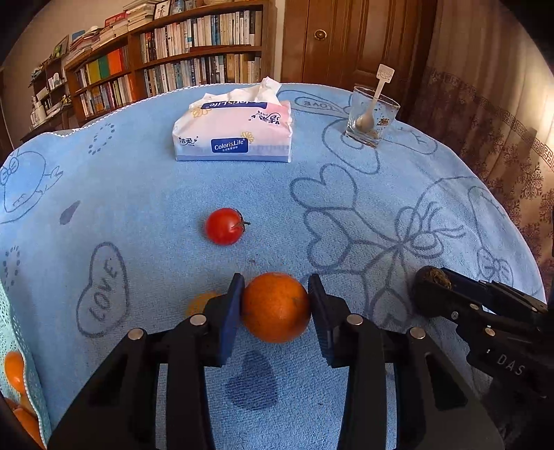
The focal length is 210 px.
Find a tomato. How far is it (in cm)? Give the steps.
Location: (224, 226)
Opposite edges: (210, 241), (239, 212)
Span in the image = sqrt((239 - 210)^2 + (241 - 212)^2) = 41 px
Real span: about 2.9 cm
Depth = focal length * real span / span in the image = 210 * 2.9 / 41 = 14.9 cm
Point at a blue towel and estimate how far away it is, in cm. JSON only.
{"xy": [145, 193], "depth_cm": 18.0}
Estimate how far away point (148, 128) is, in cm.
25.7
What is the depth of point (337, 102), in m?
0.356
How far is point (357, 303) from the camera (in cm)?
13.2
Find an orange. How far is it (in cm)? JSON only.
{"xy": [276, 307], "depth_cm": 9.7}
